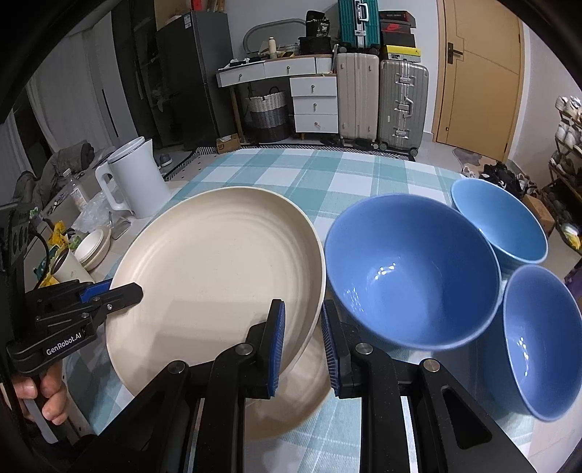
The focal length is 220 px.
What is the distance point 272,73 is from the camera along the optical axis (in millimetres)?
1589

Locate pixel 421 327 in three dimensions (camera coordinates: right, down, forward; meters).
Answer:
(0.141, 0.097, 0.197)

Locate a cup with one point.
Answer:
(69, 271)

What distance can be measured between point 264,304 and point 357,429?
15.1cm

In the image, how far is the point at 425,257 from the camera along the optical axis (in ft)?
0.793

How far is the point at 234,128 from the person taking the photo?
2.396m

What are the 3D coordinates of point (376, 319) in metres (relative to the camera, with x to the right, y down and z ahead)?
(0.089, 0.087, 0.211)

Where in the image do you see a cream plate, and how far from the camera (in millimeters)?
[218,269], 183 millimeters

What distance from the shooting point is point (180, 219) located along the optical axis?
0.692 ft

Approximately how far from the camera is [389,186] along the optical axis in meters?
0.416

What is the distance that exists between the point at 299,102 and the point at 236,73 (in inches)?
27.17

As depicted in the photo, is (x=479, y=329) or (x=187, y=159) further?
(x=187, y=159)

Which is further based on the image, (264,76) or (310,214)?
(264,76)

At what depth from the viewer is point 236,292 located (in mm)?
168

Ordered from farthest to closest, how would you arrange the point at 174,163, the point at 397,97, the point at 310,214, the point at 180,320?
the point at 174,163 → the point at 397,97 → the point at 310,214 → the point at 180,320

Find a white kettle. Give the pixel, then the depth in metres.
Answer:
[134,178], 0.540 metres

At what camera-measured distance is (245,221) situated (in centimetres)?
20.5

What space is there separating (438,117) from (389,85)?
1.071 metres

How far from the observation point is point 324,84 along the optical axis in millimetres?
1543

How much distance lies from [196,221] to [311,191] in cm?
25.9
